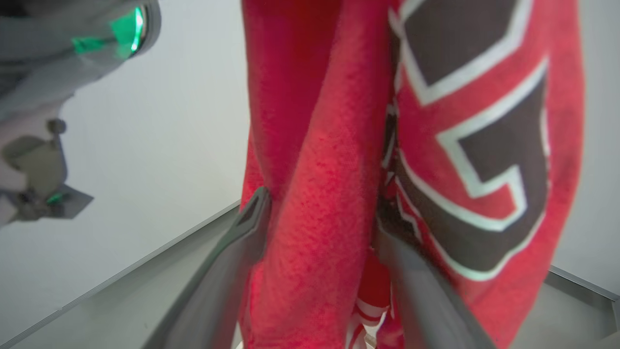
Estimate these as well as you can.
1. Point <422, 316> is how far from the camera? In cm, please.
6.0 cm
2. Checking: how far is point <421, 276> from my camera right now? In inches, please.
2.6 in
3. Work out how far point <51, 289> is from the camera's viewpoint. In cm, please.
40.6 cm
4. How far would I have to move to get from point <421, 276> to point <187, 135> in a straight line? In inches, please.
21.2 in
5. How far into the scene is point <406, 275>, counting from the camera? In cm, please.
7.0 cm
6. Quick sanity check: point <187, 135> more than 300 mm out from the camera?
yes
